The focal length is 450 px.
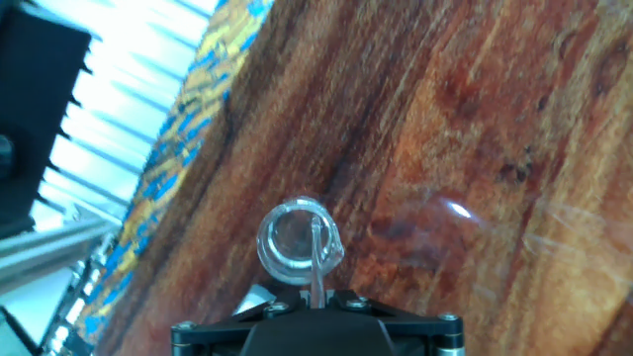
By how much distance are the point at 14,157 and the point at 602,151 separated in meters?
0.69

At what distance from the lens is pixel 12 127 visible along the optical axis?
0.52m

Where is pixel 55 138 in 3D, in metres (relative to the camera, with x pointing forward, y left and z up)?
(0.521, 0.308, 0.053)

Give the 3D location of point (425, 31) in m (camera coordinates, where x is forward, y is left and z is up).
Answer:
(0.526, -0.123, 0.180)

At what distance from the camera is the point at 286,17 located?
523mm

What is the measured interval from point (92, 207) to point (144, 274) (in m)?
0.10

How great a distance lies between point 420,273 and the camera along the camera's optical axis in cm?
53.8

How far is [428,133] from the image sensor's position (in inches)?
20.90

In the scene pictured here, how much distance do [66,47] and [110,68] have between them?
55mm

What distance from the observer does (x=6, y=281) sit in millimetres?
332

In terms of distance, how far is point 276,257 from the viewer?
19.22 inches

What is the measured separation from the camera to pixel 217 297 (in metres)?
0.53

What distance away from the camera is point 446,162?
0.53 m

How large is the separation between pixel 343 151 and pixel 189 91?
19.4 centimetres

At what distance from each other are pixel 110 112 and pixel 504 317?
529mm

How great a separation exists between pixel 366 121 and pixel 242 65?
6.25 inches

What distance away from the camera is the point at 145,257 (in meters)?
0.53

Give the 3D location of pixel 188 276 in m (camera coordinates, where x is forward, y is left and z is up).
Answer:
(0.530, 0.156, -0.109)
